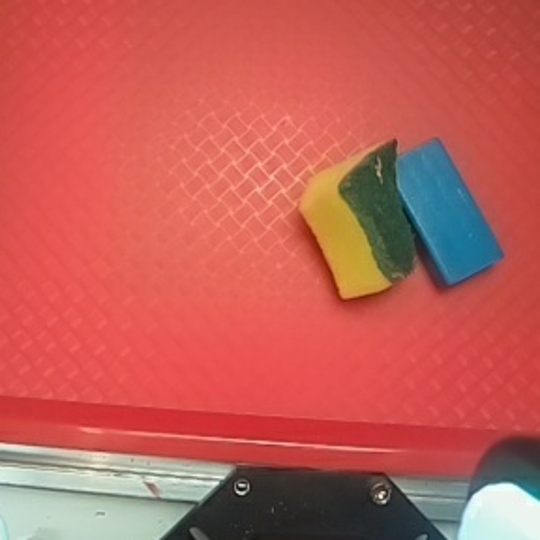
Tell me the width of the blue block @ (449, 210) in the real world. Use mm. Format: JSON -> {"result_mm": 30}
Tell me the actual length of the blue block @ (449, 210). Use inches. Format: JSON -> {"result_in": 2.4}
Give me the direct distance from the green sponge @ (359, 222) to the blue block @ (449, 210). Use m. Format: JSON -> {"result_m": 0.049}
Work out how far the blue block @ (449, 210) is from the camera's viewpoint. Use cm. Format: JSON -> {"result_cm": 26.5}
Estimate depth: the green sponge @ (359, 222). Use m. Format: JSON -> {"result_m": 0.246}
